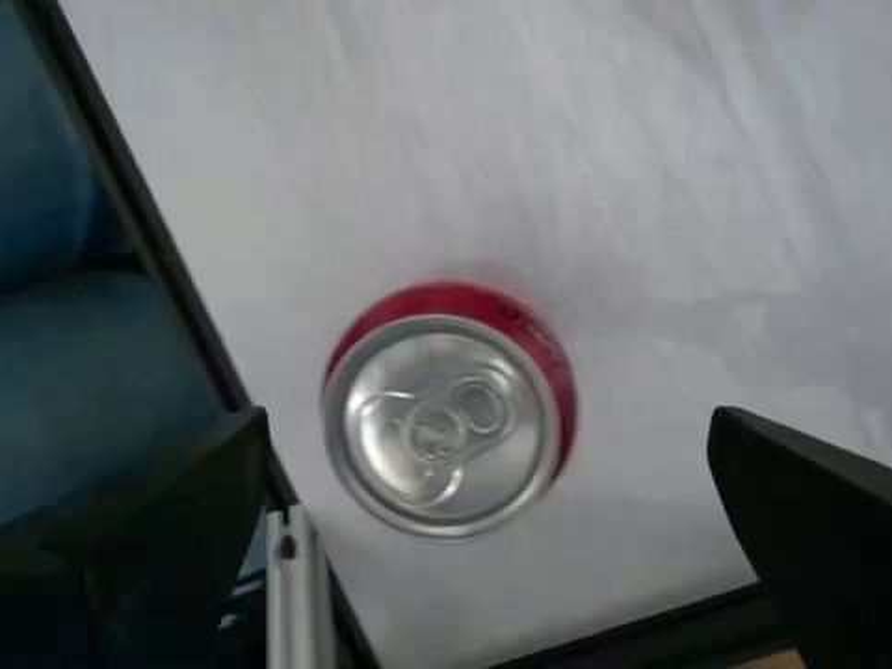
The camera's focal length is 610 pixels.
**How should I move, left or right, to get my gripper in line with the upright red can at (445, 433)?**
left

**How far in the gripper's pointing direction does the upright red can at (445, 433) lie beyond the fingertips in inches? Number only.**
1.0

